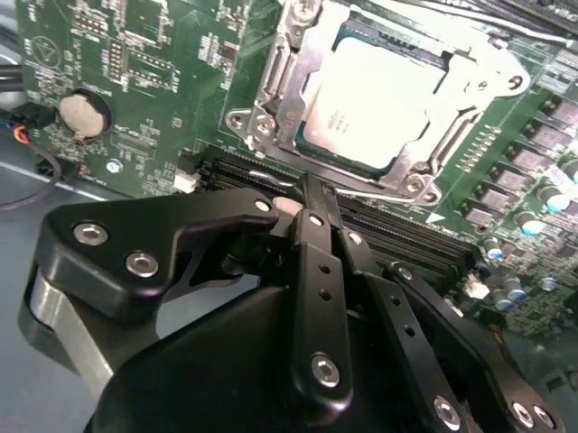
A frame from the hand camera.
Which is at a greater distance from the camera, the cpu @ [375, 103] or the coin battery @ [82, 112]?
the coin battery
Which is at a greater distance from the camera, the spot at [234, 106] or the spot at [371, 242]?
the spot at [371, 242]
Which is at a greater distance from the camera, the spot at [358, 61] or the spot at [14, 198]?
the spot at [14, 198]
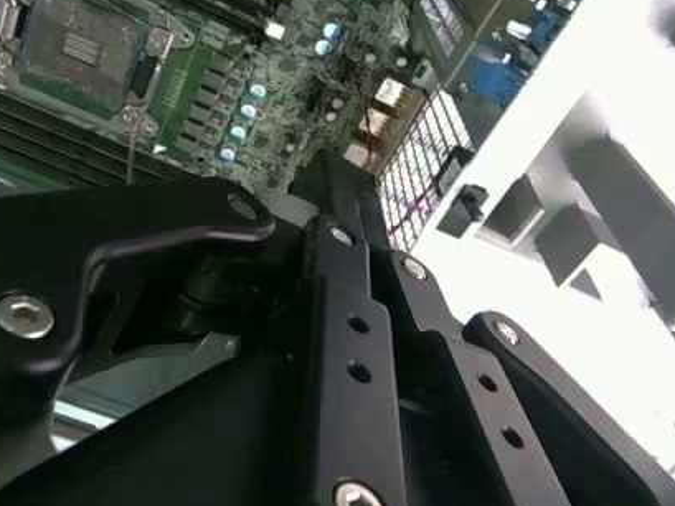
Which is at a greater distance from the camera, the spot at [48, 162] or the spot at [248, 439]?
the spot at [48, 162]
Which is at a greater distance from the camera, the socket @ [89, 37] or the spot at [642, 348]?
the spot at [642, 348]
Which is at a greater distance from the camera, the spot at [667, 434] or the spot at [294, 73]?
the spot at [667, 434]
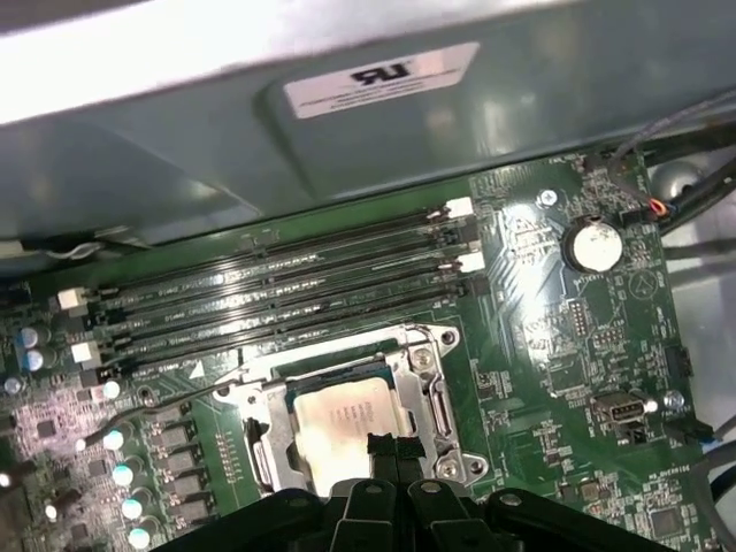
Which is at a greater distance from the camera, the cpu @ [339, 415] or the case wall @ [344, 138]?
the cpu
Which is at a greater distance from the camera, the spot at [516, 363] or the spot at [365, 104]?
the spot at [516, 363]
Which is at a greater distance from the camera, the spot at [291, 175] or the spot at [344, 247]?
the spot at [344, 247]
